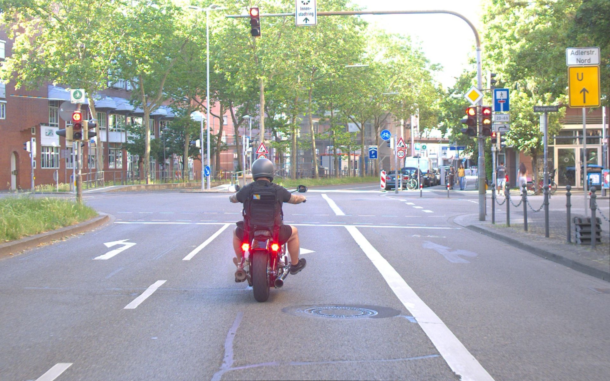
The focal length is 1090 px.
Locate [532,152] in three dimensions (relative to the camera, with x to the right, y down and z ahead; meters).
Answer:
(13.60, -2.00, 64.63)

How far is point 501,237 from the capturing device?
77.3 ft

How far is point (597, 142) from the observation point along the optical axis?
72.9 metres

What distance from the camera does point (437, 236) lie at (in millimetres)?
23532

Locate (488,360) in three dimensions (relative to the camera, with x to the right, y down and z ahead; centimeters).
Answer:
(148, 138, 868)

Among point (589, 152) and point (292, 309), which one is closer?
point (292, 309)

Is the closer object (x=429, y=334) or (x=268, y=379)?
(x=268, y=379)

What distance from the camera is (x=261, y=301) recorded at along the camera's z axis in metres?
11.8

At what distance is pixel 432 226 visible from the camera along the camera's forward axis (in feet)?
90.1

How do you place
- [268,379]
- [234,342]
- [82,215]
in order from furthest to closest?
1. [82,215]
2. [234,342]
3. [268,379]

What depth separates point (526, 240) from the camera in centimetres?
2095

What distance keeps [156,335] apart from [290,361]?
172 cm

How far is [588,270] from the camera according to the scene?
16.2 m

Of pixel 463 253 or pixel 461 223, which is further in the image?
pixel 461 223

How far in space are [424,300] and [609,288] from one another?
2.92 m

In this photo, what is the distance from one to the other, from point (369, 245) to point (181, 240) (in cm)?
383

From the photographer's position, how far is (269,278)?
455 inches

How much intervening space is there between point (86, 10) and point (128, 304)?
61164 mm

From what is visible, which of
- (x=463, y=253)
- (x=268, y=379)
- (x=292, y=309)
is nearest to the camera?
(x=268, y=379)

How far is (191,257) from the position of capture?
57.8 feet

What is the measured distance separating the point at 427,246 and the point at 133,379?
13.5 metres

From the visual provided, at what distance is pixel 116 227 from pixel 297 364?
1811 cm

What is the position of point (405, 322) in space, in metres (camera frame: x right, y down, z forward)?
(1.02, 1.33, 10.79)
